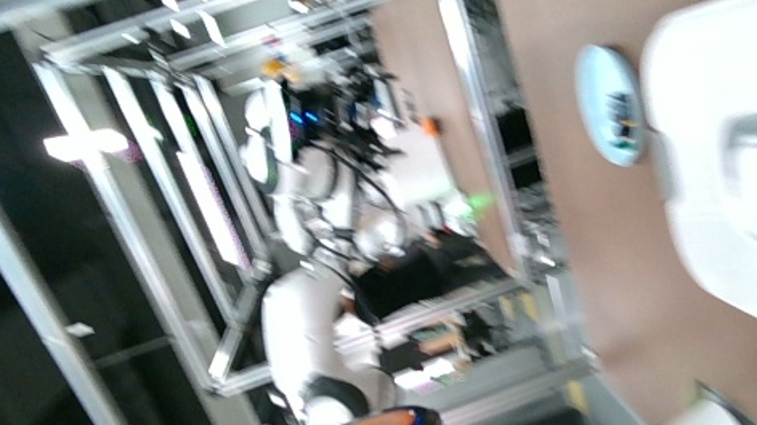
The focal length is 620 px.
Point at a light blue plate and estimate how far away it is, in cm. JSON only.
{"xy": [605, 79], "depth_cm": 93.3}
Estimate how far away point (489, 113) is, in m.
2.042
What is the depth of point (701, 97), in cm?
45.5
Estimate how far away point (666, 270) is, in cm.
98.9
